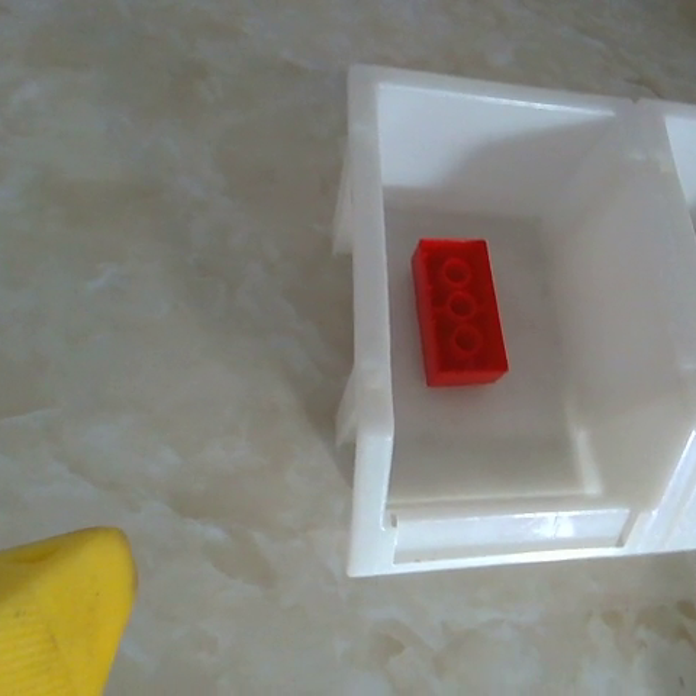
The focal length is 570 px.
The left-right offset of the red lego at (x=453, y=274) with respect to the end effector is 1.6 cm to the right.
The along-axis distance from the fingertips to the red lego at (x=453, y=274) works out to 17.6 cm.
